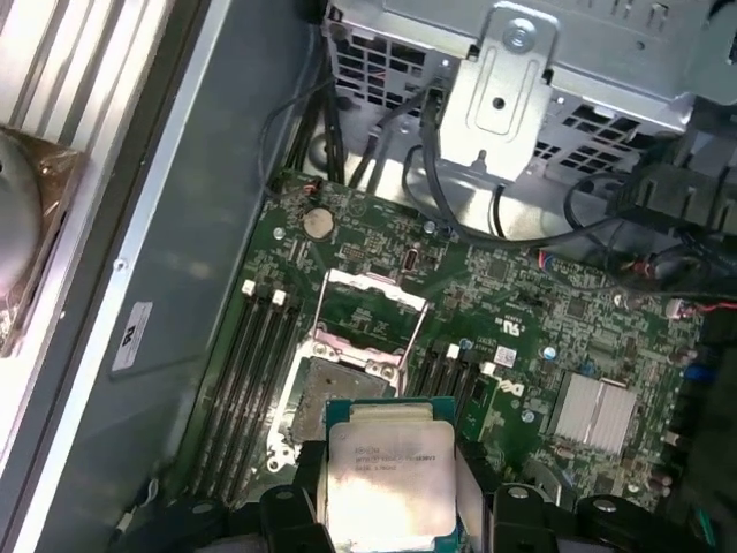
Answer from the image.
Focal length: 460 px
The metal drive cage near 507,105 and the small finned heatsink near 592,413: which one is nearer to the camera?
It looks like the metal drive cage is nearer.
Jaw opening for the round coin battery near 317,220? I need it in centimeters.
About 2.0 cm.
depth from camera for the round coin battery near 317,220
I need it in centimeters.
The depth is 30.1 cm.
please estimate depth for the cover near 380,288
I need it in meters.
Around 0.304 m.
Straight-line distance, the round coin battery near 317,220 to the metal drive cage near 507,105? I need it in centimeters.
I get 13.5 cm.
